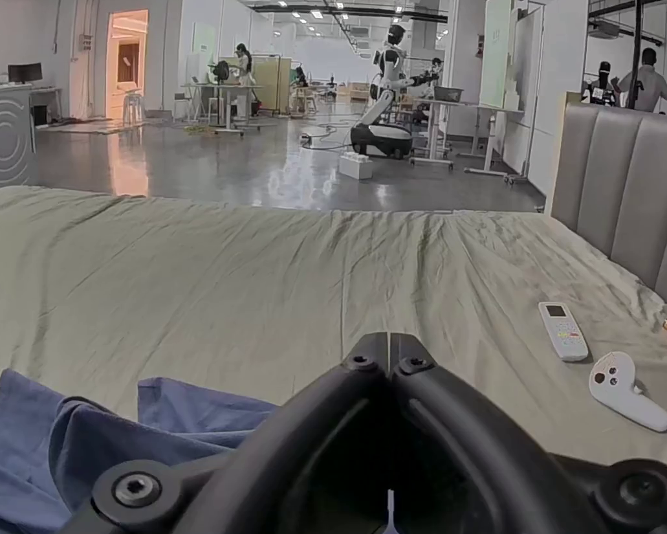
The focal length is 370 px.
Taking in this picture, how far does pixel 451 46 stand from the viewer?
4720 millimetres

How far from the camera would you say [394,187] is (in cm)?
300.5

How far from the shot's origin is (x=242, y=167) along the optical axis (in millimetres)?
3515

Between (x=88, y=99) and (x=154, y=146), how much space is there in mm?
3452

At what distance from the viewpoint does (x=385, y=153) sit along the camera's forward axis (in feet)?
12.909

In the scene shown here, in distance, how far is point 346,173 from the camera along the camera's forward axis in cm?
329.9

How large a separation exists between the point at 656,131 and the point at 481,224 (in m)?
0.505

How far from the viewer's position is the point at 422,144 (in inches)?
185.57

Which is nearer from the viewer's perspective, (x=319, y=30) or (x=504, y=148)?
(x=504, y=148)

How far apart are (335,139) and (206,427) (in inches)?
192.80

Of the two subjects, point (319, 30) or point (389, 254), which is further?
point (319, 30)

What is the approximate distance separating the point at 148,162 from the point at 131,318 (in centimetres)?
372.9

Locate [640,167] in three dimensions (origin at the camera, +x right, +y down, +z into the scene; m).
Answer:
(0.627, -0.172, 0.554)

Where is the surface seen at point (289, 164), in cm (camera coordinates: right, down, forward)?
(-46.8, -103.1, 367.1)

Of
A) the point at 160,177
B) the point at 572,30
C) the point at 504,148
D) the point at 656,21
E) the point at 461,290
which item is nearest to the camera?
the point at 461,290

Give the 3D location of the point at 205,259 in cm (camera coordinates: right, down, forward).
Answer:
(-25.7, -0.6, 72.1)

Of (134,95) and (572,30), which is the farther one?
(134,95)

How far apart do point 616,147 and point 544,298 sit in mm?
407

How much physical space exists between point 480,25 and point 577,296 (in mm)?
5718

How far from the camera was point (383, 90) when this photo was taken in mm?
3679

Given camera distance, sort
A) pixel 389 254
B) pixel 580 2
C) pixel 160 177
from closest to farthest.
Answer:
1. pixel 389 254
2. pixel 580 2
3. pixel 160 177

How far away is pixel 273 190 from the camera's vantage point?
290.1 centimetres

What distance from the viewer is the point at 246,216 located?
3.072ft
